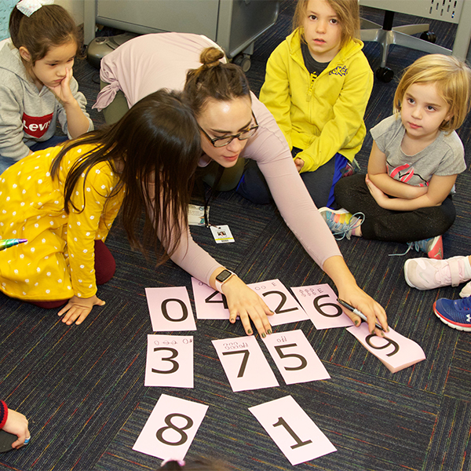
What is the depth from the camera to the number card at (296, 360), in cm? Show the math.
Edge pixels: (262, 339), (330, 378)
True size across the line of sight ≈ 22.9 cm
Size in pixels = √((330 − 262)² + (378 − 339)²) = 78 px
Focal length ≈ 600 px
Distance = focal length × true size / size in pixels = 600 × 22.9 / 78 = 176.2 cm
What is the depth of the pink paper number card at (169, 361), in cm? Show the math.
Edge pixels: (169, 335), (169, 386)
True size across the line of sight ≈ 14.7 cm
Size in pixels = 386 − 335 = 51 px
Distance = focal length × true size / size in pixels = 600 × 14.7 / 51 = 172.9 cm
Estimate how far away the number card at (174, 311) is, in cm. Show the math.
Edge pixels: (145, 288), (195, 330)
True size across the line of sight ≈ 20.6 cm
Size in pixels = √((195 − 145)² + (330 − 288)²) = 65 px
Distance = focal length × true size / size in pixels = 600 × 20.6 / 65 = 190.2 cm
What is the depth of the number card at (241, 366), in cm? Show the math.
Edge pixels: (211, 341), (278, 385)
True size across the line of sight ≈ 23.1 cm
Size in pixels = √((278 − 211)² + (385 − 341)²) = 80 px
Distance = focal length × true size / size in pixels = 600 × 23.1 / 80 = 173.2 cm
